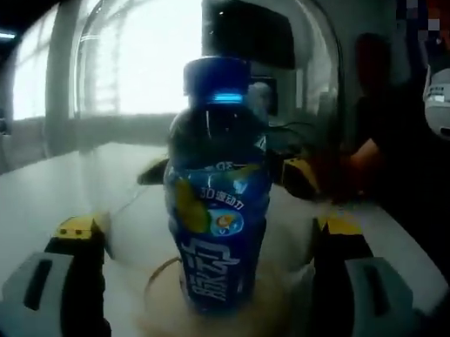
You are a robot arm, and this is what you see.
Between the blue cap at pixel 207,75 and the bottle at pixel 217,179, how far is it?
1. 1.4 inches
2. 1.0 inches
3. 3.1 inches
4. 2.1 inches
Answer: 4
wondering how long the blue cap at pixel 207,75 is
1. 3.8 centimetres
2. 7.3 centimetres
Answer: 1
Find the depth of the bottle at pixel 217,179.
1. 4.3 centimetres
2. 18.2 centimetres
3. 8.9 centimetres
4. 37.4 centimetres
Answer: 3
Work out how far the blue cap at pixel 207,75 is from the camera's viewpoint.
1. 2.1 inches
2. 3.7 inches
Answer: 2
